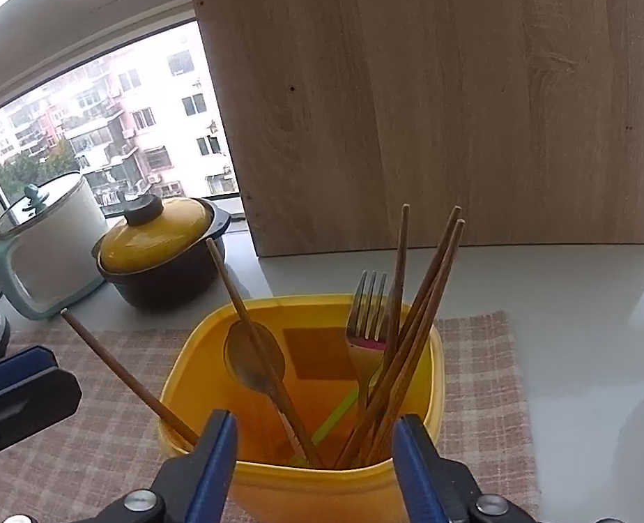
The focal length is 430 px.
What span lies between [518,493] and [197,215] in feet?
1.46

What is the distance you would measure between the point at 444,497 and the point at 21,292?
1.971 ft

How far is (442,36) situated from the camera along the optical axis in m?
0.39

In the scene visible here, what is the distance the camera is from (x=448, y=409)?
1.082ft

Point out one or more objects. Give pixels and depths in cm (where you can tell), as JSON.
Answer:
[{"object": "single chopstick", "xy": [125, 374]}, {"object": "wooden spoon", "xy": [247, 355], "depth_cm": 26.8}, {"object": "white desk", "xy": [599, 353], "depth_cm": 33.9}, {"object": "container", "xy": [307, 492], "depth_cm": 16.4}, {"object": "metal fork", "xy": [366, 311], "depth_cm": 23.9}]

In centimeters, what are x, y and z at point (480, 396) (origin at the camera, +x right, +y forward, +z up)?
(13.6, 33.3, -11.2)

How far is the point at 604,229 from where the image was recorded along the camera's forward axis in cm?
45.2

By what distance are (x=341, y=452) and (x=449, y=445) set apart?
0.320ft

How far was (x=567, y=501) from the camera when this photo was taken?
24.0 centimetres

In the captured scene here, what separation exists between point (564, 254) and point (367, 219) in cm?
24.6

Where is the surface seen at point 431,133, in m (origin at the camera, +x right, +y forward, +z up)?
(0.118, 0.442, 0.141)

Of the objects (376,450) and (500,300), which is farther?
(500,300)

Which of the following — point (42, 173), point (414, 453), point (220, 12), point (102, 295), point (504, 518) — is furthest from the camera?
point (42, 173)

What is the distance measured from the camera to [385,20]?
0.39 m

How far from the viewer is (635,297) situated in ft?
1.25

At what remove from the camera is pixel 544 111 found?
402 millimetres

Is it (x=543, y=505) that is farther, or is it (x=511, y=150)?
(x=511, y=150)

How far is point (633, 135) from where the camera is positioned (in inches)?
15.19
